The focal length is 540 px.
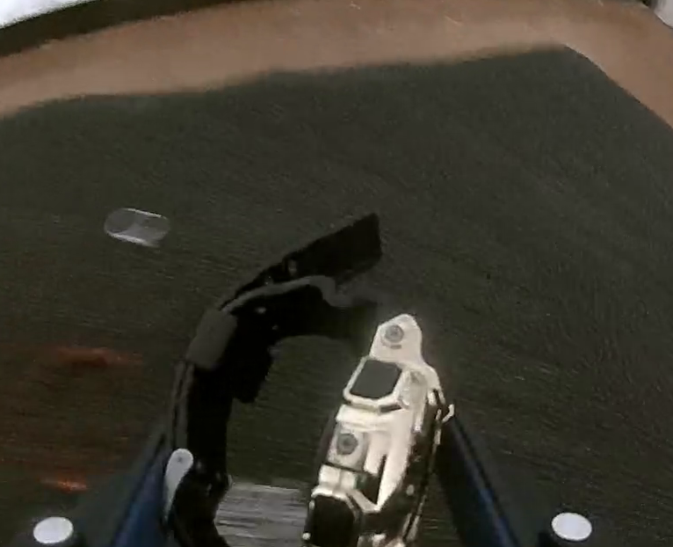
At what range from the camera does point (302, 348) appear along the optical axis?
0.702 ft

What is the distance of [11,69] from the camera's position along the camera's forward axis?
1280mm

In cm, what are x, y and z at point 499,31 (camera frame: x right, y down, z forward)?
(41.6, -61.4, 122.7)

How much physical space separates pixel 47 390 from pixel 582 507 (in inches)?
8.68

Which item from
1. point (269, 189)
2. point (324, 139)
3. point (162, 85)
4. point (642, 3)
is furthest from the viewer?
point (642, 3)

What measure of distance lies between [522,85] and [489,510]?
0.31 m

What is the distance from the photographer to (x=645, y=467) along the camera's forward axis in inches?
6.90

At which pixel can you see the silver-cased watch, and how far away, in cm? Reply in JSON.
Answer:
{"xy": [372, 472], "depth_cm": 8.0}

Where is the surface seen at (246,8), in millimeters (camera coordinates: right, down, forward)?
(-239, -727, 1336)

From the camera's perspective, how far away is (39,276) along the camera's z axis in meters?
0.24

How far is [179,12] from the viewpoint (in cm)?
135.3

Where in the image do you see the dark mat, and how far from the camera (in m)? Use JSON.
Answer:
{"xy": [618, 288], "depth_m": 0.225}

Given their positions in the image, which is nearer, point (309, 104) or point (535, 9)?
point (309, 104)

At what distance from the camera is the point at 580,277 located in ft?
0.75

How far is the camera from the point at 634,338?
20.9 cm

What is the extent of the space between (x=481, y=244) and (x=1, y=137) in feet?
1.06

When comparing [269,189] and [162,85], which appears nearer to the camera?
[269,189]

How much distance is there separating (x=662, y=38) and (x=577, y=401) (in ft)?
5.10

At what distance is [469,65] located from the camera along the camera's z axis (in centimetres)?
33.7
